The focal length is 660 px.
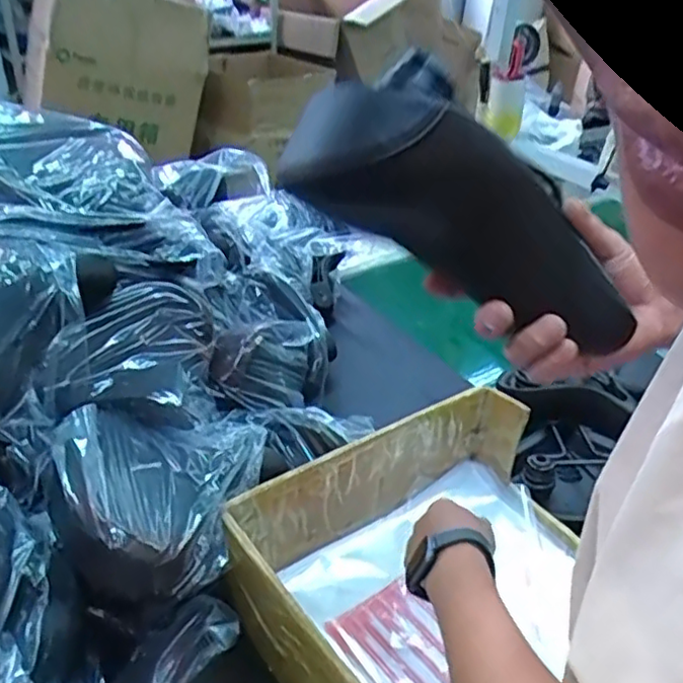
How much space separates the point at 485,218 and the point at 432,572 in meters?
0.310

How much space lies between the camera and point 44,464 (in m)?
0.758

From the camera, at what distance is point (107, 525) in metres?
0.622

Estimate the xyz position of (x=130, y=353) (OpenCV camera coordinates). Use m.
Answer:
(-0.253, 0.014, 0.794)

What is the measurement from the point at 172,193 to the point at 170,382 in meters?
0.354

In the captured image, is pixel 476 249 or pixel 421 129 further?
pixel 476 249

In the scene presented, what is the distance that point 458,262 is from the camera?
0.420m

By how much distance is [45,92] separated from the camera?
2115 mm

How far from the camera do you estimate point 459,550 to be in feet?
1.856

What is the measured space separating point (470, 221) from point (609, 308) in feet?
0.369

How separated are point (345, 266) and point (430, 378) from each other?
37.2 centimetres

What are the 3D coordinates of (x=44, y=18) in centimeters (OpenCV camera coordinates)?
(-95.7, -103.9, 213.0)

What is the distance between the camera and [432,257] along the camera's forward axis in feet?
1.348

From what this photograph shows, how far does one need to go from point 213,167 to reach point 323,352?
0.353 metres

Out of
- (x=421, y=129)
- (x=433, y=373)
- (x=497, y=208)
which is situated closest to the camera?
(x=421, y=129)

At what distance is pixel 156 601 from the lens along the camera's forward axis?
2.127 feet

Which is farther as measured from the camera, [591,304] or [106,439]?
[106,439]

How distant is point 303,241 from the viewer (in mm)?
1400

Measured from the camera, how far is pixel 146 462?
73.8 centimetres

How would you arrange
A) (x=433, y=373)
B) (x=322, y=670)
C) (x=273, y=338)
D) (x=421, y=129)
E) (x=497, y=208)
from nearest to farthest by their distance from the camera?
(x=421, y=129), (x=497, y=208), (x=322, y=670), (x=273, y=338), (x=433, y=373)

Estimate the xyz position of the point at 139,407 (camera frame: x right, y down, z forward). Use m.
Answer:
(-0.236, 0.077, 0.771)

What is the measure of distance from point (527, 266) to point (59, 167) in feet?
2.073

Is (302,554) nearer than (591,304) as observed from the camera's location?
No
